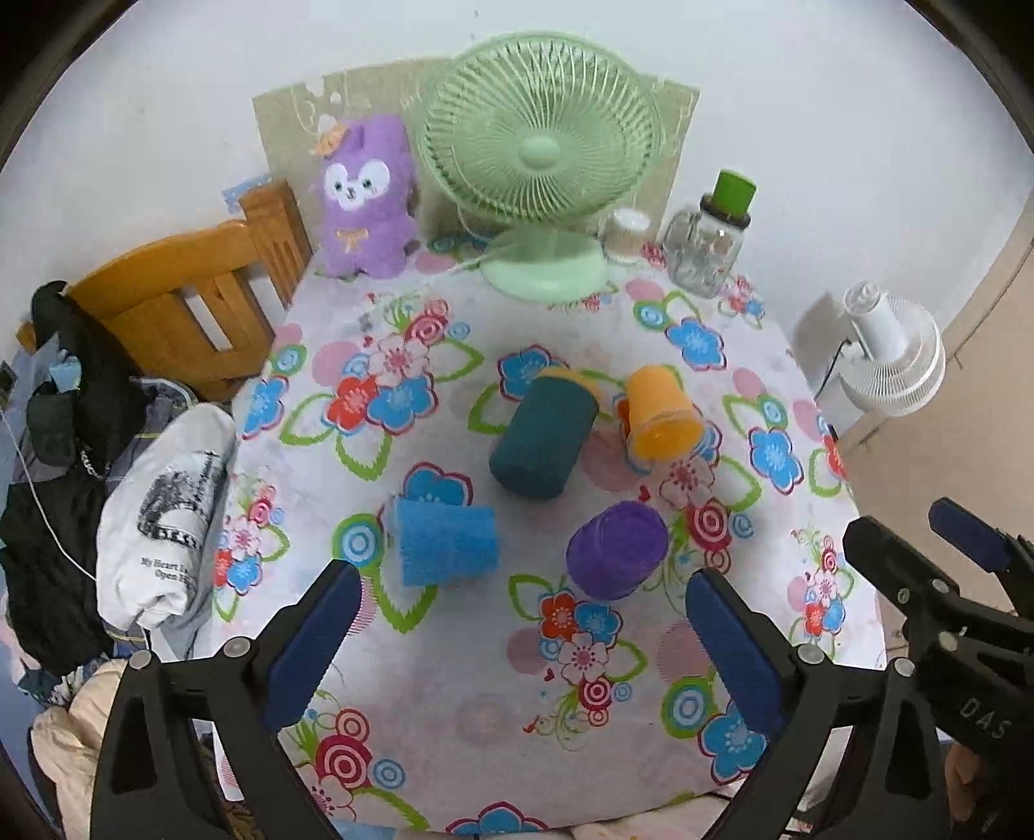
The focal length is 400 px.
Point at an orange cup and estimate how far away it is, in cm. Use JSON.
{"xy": [665, 427], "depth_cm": 34.5}
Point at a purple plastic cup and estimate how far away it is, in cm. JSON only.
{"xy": [622, 543], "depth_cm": 25.2}
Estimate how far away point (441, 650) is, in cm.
28.2
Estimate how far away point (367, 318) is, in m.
0.446
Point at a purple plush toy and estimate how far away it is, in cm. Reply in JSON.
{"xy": [368, 167], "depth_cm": 37.0}
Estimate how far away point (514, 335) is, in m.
0.441
